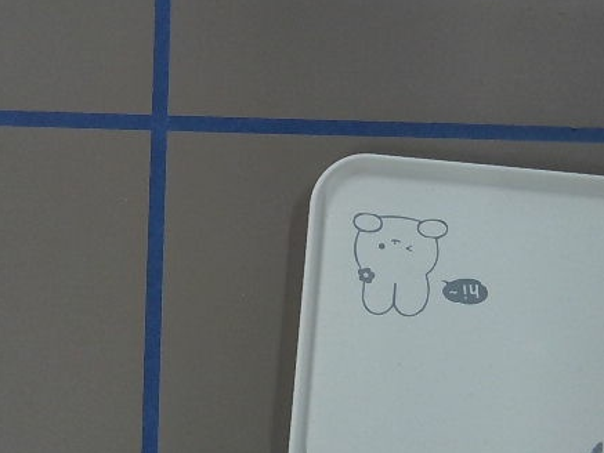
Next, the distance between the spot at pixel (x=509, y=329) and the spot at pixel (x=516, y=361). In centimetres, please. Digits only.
2.0
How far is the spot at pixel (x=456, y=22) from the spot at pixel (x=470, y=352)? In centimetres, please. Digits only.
21.0
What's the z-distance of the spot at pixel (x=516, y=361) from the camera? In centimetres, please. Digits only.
40.7
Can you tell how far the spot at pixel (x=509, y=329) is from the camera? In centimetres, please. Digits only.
40.8
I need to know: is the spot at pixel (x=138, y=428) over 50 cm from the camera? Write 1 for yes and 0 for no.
0
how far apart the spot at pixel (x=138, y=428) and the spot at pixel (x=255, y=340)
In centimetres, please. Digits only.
8.8
